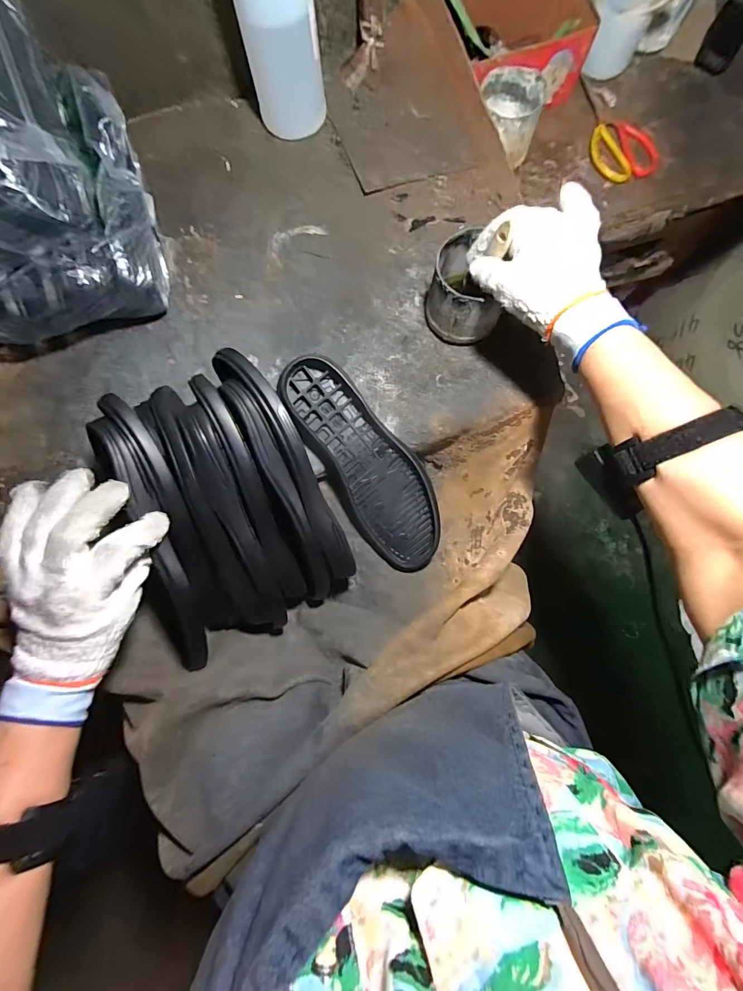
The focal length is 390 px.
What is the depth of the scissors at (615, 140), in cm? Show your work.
Opposite edges: (583, 90), (660, 156)
Real size parallel to the image plane ≈ 15.4 cm
Size in pixels = √((660 - 583)² + (156 - 90)²) = 101 px
Depth = focal length · real size / size in pixels = 390 · 15.4 / 101 = 59.5 cm
